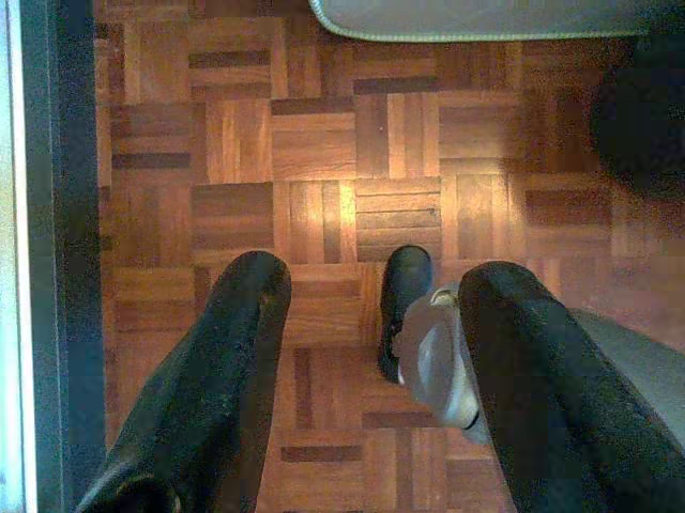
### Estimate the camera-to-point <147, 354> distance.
around 64.5 cm

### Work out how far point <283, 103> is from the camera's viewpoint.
around 63.5 cm

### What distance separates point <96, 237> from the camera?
around 63.5 cm

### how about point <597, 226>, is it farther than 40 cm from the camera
yes

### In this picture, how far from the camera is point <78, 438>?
around 58.2 cm

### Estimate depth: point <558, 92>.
around 62.5 cm

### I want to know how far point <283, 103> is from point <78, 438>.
around 55.7 cm

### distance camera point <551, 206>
around 63.1 cm

